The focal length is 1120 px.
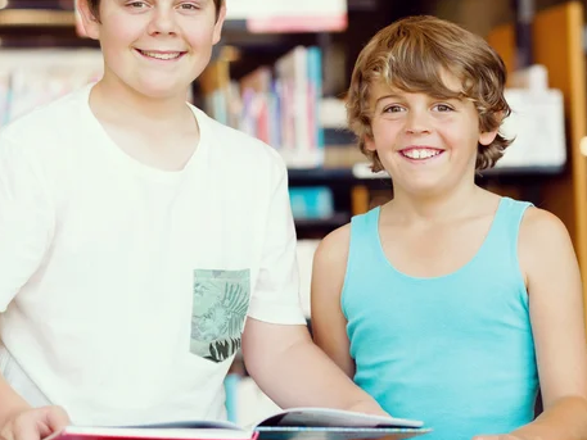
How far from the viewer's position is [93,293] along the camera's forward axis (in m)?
1.34

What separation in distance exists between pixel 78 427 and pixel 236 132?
66cm

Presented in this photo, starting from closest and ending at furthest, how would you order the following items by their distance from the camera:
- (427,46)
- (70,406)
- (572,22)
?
(70,406), (427,46), (572,22)

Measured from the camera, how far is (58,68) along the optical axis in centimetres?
403

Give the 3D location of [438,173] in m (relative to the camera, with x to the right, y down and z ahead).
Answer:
(0.21, -0.07, 1.59)

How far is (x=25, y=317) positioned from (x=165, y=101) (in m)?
0.33

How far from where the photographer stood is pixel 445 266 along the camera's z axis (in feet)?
5.25

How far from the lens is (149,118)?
1.45 m

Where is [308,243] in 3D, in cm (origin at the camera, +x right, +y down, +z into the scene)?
(5, 8, 364)

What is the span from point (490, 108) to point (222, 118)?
2046 millimetres

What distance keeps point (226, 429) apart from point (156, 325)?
34cm

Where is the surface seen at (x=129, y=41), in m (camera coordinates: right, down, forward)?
(-0.21, -0.22, 1.40)

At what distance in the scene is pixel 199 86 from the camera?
3.90 metres

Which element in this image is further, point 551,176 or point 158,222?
point 551,176

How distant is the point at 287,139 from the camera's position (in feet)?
11.7

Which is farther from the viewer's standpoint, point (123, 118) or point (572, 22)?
point (572, 22)

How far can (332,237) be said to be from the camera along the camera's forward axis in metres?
1.69

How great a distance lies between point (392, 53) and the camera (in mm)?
1609

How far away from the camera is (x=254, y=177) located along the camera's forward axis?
1502mm

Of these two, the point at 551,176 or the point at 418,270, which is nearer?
the point at 418,270

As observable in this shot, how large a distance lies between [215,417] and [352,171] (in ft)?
7.02

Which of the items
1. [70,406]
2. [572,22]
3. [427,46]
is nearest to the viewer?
[70,406]

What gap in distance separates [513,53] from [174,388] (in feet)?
9.49
